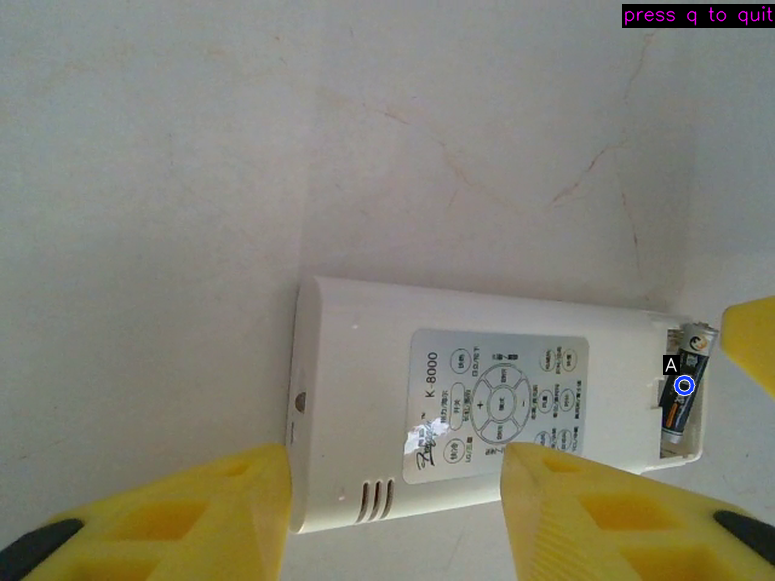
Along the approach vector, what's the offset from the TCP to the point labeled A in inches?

Measured along the approach axis, the fingertips are short of the point labeled A by 2.4 inches.

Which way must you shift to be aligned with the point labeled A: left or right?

With the gripper as reference, the point labeled A sits to the right.

